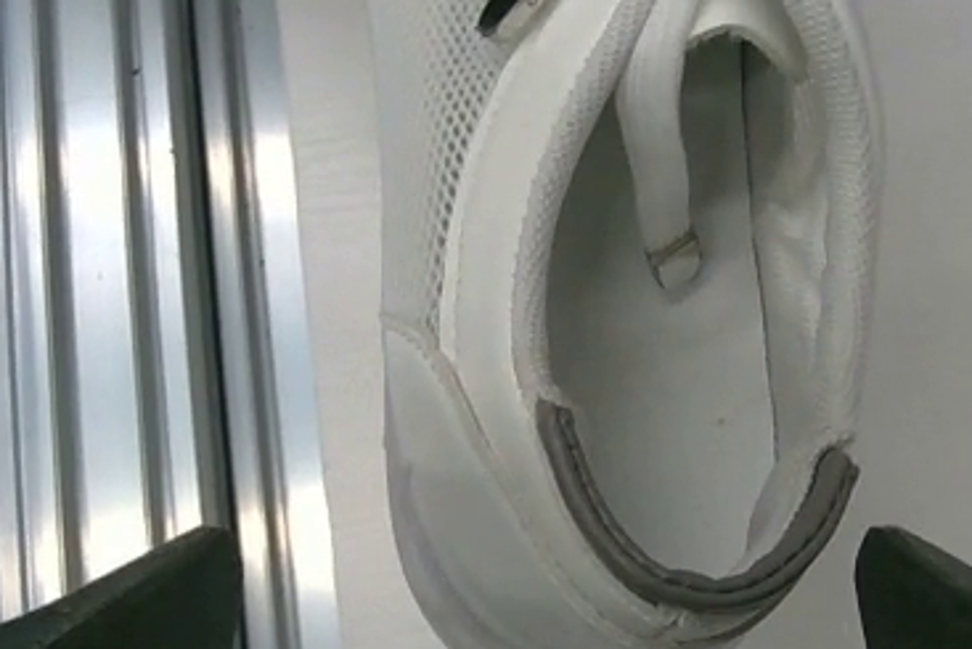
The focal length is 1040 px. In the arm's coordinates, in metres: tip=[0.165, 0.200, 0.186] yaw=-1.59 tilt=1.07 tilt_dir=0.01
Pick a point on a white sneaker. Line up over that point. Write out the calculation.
White sneaker: pixel (658, 83)
Going straight down, the gripper lands at: (546, 557)
Offset right in the picture: about 0.016 m
Offset up in the picture: about 0.061 m
Picture right, in the arm's axes = (cos(yaw), sin(yaw)) = (cos(-1.59), sin(-1.59)) = (-0.019, -1.000)
Picture up, in the arm's axes = (-sin(yaw), cos(yaw)) = (1.000, -0.019)
Move = offset right * picture right + offset up * picture up = 0.016 * (-0.019, -1.000) + 0.061 * (1.000, -0.019) = (0.061, -0.017) m
Goal = tip + move = (0.165, 0.200) + (0.061, -0.017) = (0.226, 0.183) m
Length of the move = sqrt(0.061^2 + (-0.017)^2) = 0.063 m
Lined up before the move (within 0.02 m)? 0.063 >= 0.02, so no
